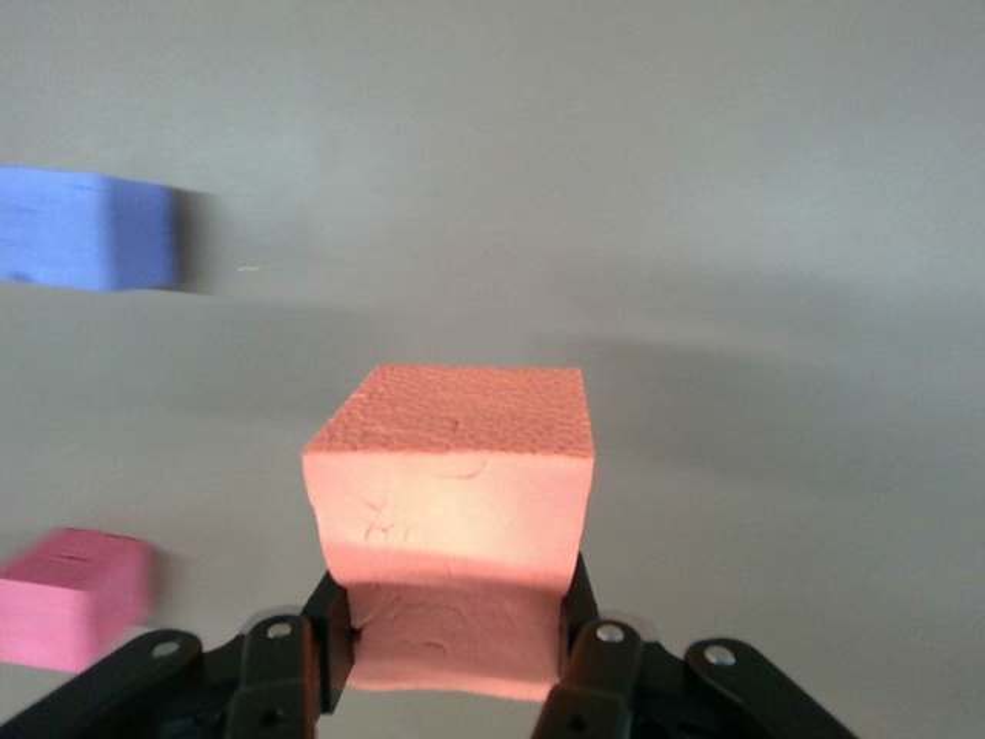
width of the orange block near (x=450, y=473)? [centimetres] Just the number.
5.6
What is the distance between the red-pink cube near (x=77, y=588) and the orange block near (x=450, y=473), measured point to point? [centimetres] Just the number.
34.9
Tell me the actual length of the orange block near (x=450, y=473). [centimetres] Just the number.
8.2
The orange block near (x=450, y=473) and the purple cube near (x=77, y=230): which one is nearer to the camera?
orange block
